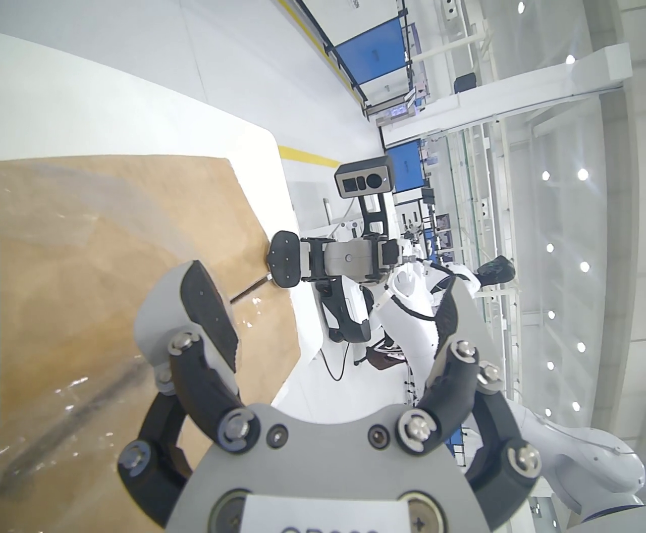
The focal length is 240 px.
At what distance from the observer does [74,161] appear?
12.3 cm

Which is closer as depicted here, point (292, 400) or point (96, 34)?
point (96, 34)

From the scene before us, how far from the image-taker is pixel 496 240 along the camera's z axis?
5455mm

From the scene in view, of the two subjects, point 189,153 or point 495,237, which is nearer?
point 189,153

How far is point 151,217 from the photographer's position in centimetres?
15.7

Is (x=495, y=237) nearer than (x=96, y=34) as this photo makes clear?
No

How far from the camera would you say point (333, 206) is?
270.0 centimetres

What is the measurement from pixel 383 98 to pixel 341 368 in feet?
17.204

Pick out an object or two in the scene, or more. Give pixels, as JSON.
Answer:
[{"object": "closed brown cardboard box", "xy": [101, 252]}]

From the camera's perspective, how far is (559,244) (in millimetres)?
4769

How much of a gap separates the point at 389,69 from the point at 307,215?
11.394ft

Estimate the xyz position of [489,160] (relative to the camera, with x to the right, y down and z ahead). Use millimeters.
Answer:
(3546, -2331, 5158)

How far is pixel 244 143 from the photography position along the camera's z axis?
50.4 cm

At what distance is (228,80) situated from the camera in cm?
141.1

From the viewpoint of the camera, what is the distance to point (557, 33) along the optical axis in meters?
3.240

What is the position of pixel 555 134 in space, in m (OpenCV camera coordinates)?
(4.419, -2.587, 4.328)

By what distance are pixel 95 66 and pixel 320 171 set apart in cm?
239.9

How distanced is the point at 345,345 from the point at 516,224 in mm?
5237
